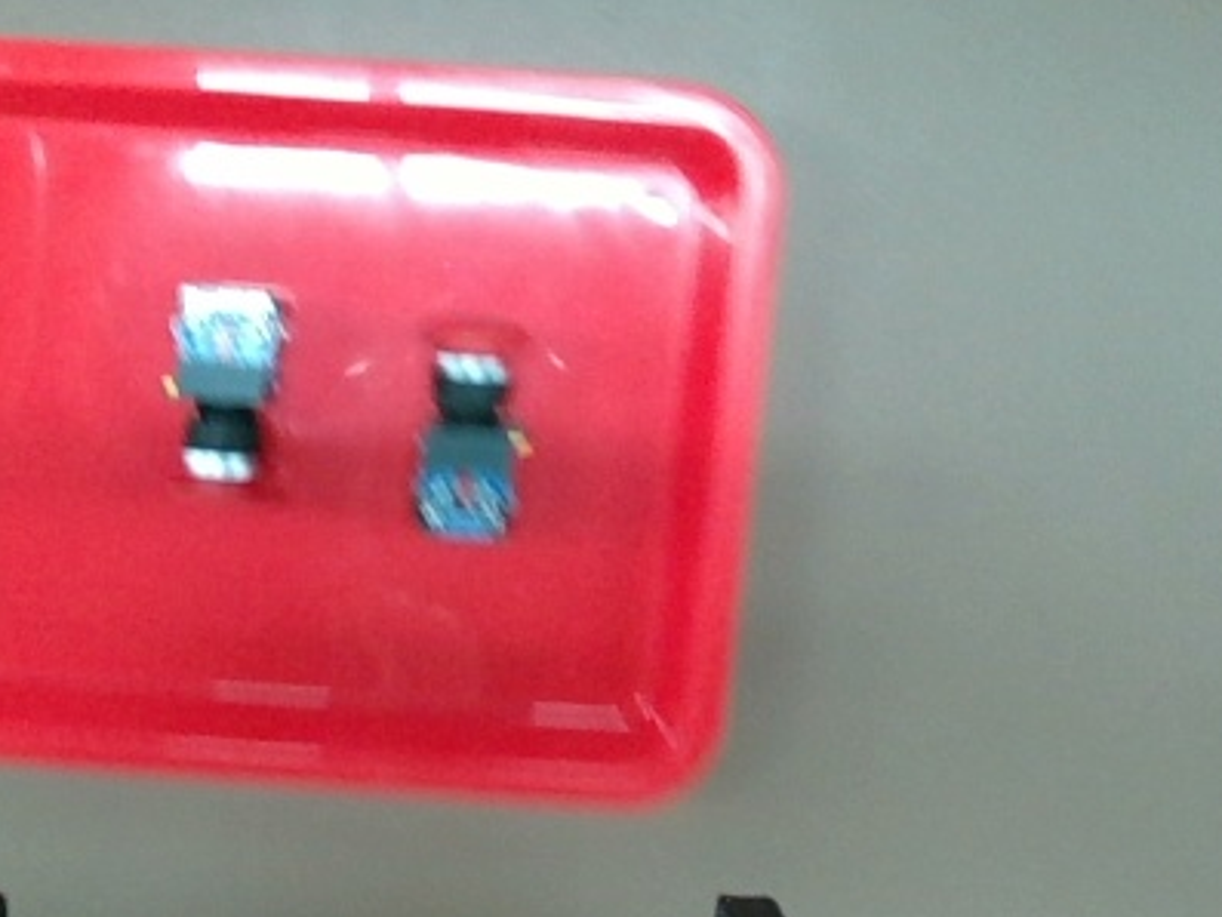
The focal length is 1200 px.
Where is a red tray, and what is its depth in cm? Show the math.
Location: (56, 598)
Edge pixels: (266, 773), (316, 64)
Span in the image = sqrt((316 - 266)^2 + (773 - 64)^2) = 711 px
Physical span: about 25.7 cm
Distance from the camera = focal length * physical span / span in the image = 1200 * 25.7 / 711 = 43.4 cm
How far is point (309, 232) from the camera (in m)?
0.443
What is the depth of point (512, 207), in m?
0.440
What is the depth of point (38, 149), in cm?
43.9
